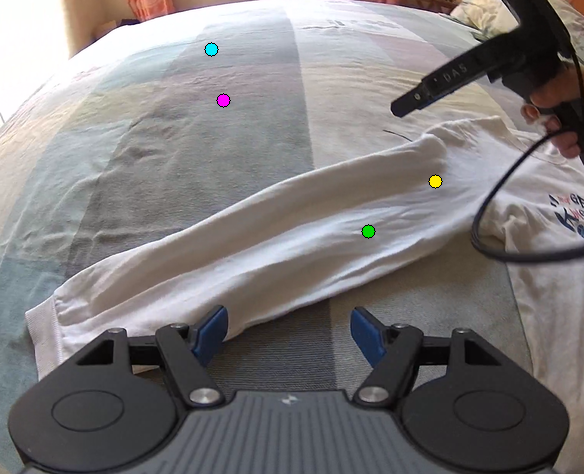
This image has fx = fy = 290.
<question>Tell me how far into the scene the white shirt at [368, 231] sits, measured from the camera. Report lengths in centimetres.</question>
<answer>Approximately 21.7 centimetres.</answer>
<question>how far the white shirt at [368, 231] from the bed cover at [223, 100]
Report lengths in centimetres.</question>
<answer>Approximately 26.1 centimetres.</answer>
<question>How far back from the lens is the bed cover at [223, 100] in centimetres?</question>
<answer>Approximately 34.0 centimetres.</answer>
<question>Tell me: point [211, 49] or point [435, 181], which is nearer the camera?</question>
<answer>Point [435, 181].</answer>
